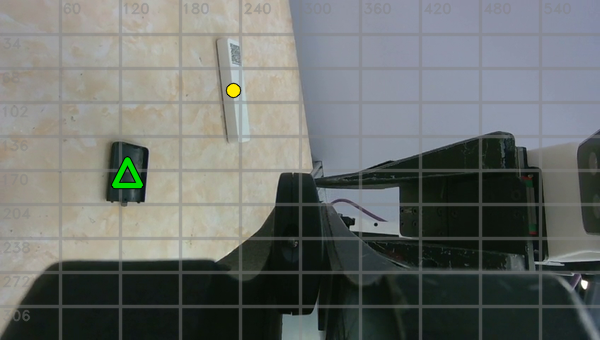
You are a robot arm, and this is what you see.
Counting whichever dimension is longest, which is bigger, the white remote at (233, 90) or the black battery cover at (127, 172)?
white remote
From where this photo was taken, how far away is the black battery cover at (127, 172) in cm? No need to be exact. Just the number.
29
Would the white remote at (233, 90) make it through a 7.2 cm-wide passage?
Yes.
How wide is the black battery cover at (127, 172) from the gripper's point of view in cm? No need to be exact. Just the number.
4
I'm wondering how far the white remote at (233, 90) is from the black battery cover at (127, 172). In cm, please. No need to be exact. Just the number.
20
